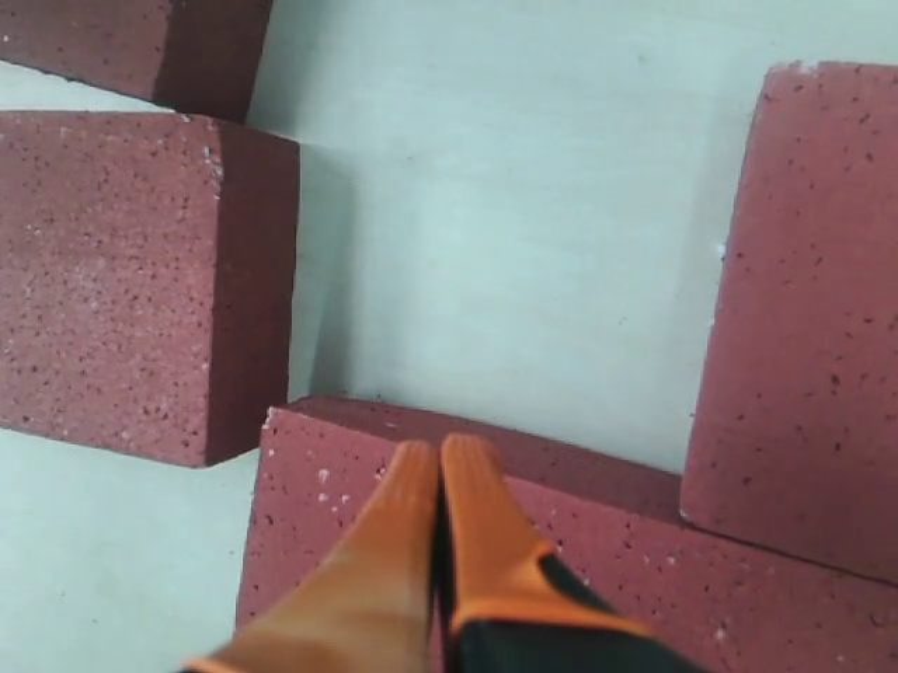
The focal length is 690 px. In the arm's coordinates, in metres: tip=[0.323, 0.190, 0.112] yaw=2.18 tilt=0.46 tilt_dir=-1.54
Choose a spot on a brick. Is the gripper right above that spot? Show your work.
Brick: pixel (148, 225)
Going straight down, the gripper lands at: (580, 367)
Error right in the image ≈ -0.139 m
Error up in the image ≈ 0.044 m
Image right, in the arm's axes = (cos(yaw), sin(yaw)) = (cos(2.18), sin(2.18)) = (-0.572, 0.820)
Image up, in the arm's axes = (-sin(yaw), cos(yaw)) = (-0.820, -0.572)
Move = error right × image right + error up × image up = -0.139 × (-0.572, 0.820) + 0.044 × (-0.820, -0.572) = (0.043, -0.139) m
Target = tip + move = (0.323, 0.190) + (0.043, -0.139) = (0.366, 0.051) m
Length of the move = √(0.043² + (-0.139)²) = 0.145 m
Lined up (within 0.02 m)? 0.145 ≥ 0.02, so no
